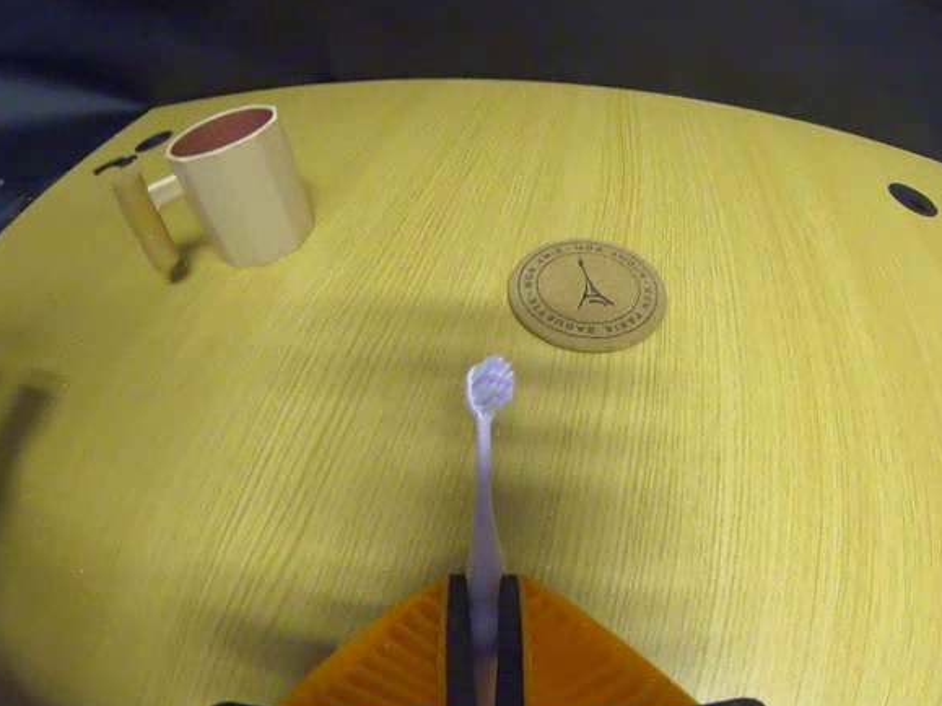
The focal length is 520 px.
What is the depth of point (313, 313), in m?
0.314
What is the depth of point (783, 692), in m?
0.155
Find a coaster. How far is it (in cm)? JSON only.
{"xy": [586, 285], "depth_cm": 30.7}
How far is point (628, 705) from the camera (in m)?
0.076
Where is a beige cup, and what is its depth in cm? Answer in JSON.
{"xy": [233, 176], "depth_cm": 28.1}
